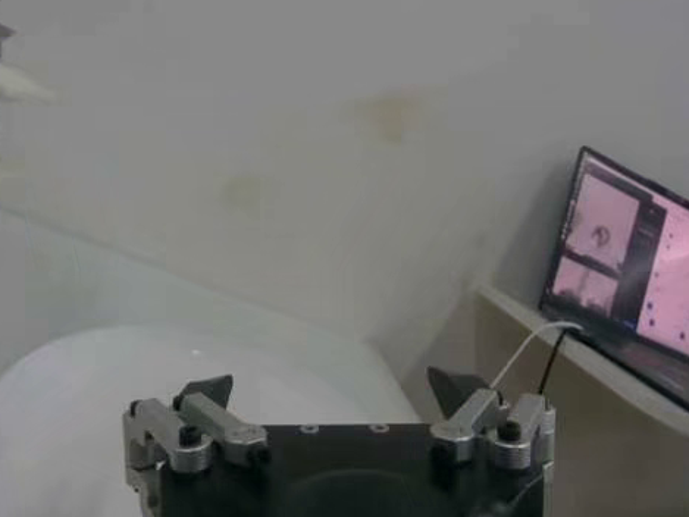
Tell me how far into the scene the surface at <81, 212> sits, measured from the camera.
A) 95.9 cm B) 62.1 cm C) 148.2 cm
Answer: B
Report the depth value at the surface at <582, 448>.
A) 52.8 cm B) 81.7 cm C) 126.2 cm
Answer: A
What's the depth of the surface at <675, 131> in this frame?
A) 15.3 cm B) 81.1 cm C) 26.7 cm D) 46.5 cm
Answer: B
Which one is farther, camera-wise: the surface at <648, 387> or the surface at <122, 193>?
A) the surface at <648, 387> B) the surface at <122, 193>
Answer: B
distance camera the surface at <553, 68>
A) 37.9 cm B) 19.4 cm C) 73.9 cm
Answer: C
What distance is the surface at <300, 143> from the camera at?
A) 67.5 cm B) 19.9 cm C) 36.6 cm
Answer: A
